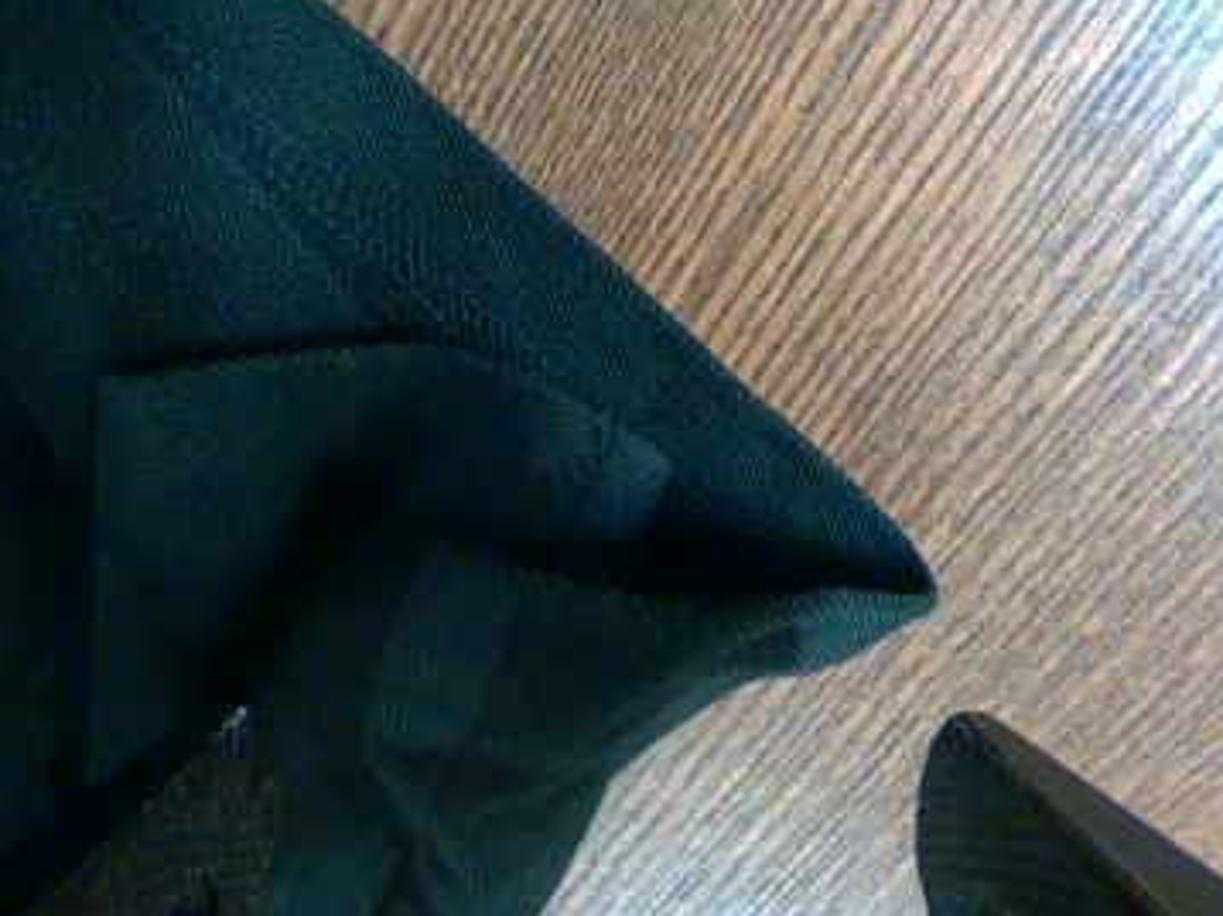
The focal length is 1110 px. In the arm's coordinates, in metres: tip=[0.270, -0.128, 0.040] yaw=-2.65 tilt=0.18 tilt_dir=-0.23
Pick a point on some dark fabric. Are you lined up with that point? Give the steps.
Dark fabric: pixel (97, 401)
Going straight down, the gripper lands at: (643, 527)
Error right in the image ≈ -0.068 m
Error up in the image ≈ 0.015 m
Image right, in the arm's axes = (cos(yaw), sin(yaw)) = (cos(-2.65), sin(-2.65)) = (-0.882, -0.472)
Image up, in the arm's axes = (-sin(yaw), cos(yaw)) = (0.472, -0.882)
Move = error right × image right + error up × image up = -0.068 × (-0.882, -0.472) + 0.015 × (0.472, -0.882) = (0.067, 0.019) m
Goal = tip + move = (0.270, -0.128) + (0.067, 0.019) = (0.337, -0.109) m
Distance to move = √(0.067² + 0.019²) = 0.070 m
Lined up (within 0.02 m)? 0.070 ≥ 0.02, so no
